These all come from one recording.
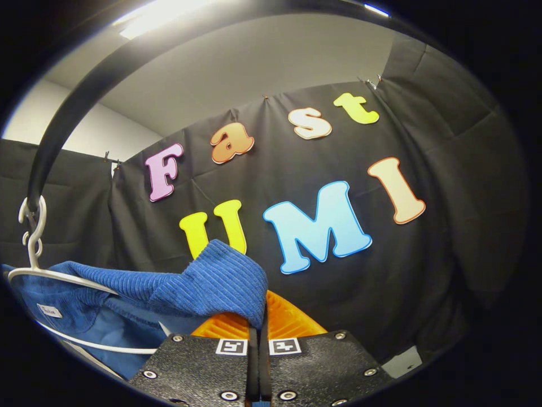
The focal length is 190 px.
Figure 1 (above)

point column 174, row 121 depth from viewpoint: 227.2 centimetres.
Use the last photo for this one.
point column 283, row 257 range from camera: 67.1 centimetres.
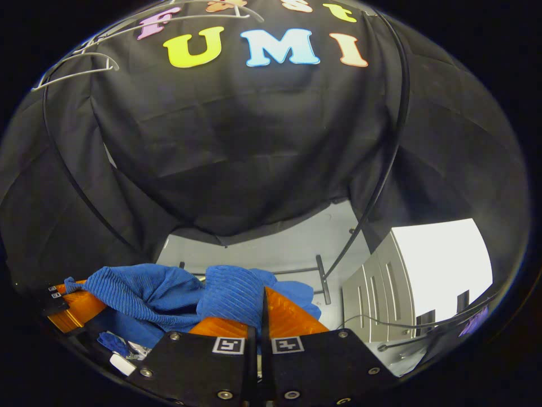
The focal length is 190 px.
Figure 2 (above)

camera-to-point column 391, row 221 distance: 103.7 centimetres.
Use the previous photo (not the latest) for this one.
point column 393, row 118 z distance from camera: 69.8 centimetres.
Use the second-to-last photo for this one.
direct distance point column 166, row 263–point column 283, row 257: 56.7 centimetres.
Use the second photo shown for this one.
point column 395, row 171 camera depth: 99.8 centimetres.
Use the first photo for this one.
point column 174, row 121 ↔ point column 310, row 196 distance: 270.2 centimetres.
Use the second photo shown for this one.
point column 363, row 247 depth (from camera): 107.4 centimetres.
